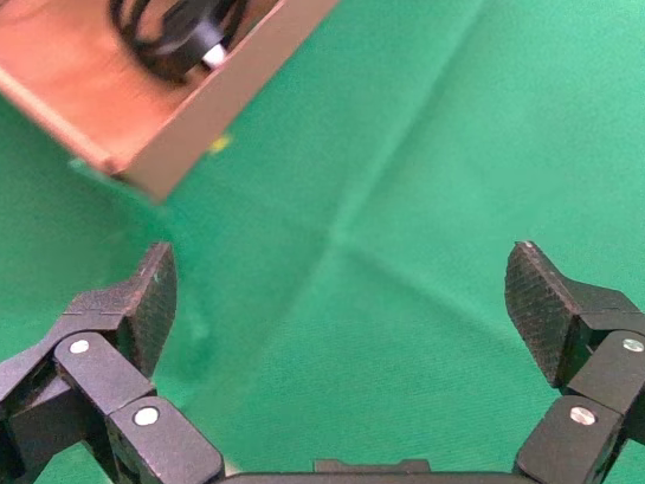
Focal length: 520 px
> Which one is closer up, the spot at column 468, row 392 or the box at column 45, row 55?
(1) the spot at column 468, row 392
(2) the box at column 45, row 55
1
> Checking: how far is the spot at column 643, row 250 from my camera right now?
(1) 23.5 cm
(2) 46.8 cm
1
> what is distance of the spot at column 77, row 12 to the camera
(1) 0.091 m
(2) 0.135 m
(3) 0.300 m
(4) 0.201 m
3
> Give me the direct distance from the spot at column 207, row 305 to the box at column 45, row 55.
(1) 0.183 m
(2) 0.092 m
1
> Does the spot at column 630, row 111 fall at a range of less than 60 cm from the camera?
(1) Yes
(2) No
1
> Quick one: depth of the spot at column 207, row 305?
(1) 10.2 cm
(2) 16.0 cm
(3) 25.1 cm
3
